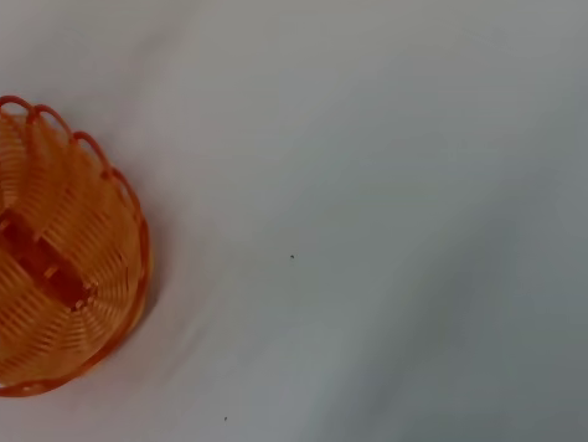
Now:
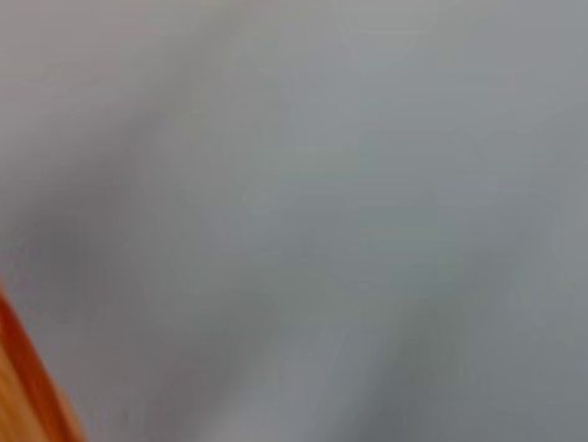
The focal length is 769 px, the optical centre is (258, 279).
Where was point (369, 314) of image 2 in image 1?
[367, 197]
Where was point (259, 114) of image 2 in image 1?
[257, 19]
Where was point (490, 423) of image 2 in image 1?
[481, 286]
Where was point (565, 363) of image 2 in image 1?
[548, 226]
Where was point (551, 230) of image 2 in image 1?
[534, 105]
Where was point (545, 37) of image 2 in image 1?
out of view
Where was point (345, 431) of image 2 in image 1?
[351, 302]
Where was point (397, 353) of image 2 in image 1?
[395, 230]
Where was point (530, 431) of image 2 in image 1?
[518, 290]
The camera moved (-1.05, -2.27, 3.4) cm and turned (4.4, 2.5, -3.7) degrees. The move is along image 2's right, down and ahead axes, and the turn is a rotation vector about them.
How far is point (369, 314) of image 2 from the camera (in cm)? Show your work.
In image 1: (367, 197)
Lens distortion: small
With the camera's turn undone = (367, 197) rotated by (-4.4, -2.5, 3.7) degrees = (336, 263)
Shift in y = 263 − 314 = -51 px
Pixels from centre = 263 − 279 = -16 px
Depth = (focal length × move down − pixels from centre × move ahead) / shift = (769 × (-2.27) − (-16) × 3.4) / (-51) = (-1745.63 − (-54.4)) / (-51) = -1691.23 / (-51) = 33.2 cm
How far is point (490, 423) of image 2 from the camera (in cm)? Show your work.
In image 1: (481, 286)
Lens distortion: small
With the camera's turn undone = (481, 286) rotated by (-4.4, -2.5, 3.7) degrees = (443, 358)
Shift in y = 358 − 423 = -65 px
Pixels from centre = 358 − 279 = 79 px
Depth = (focal length × move down − pixels from centre × move ahead) / shift = (769 × (-2.27) − 79 × 3.4) / (-65) = (-1745.63 − 268.6) / (-65) = -2014.23 / (-65) = 31.0 cm
